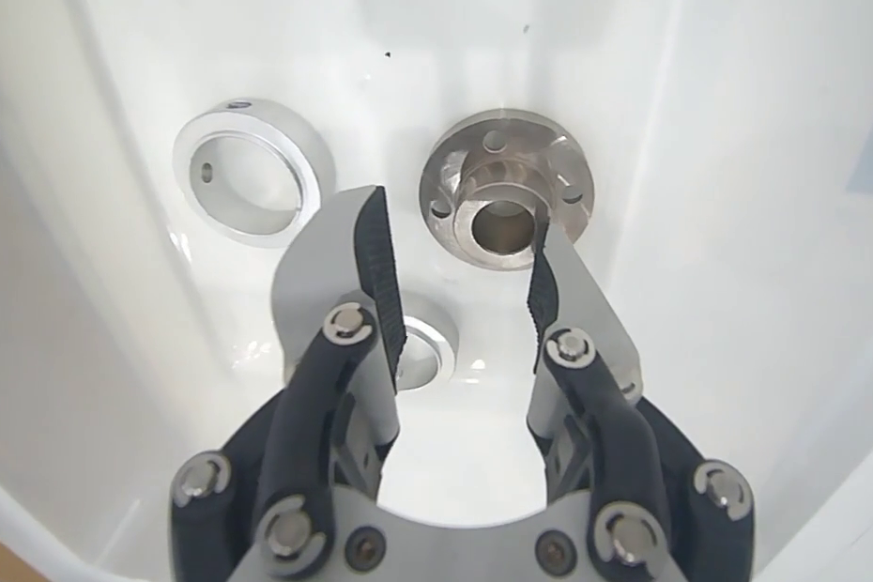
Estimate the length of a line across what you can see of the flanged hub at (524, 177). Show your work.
True span ~ 5.4 cm
Endpoints: (430, 231), (579, 147)
Span in the image = sqrt((579 - 430)**2 + (231 - 147)**2) = 171 px
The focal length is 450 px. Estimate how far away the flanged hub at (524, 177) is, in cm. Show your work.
Distance from the camera = focal length * true span / span in the image = 450 * 5.4 / 171 = 14.2 cm
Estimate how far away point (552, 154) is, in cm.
13.5
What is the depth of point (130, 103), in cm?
14.6
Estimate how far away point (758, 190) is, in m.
0.143
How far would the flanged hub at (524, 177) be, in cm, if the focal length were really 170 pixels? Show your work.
Distance from the camera = focal length * true span / span in the image = 170 * 5.4 / 171 = 5.4 cm
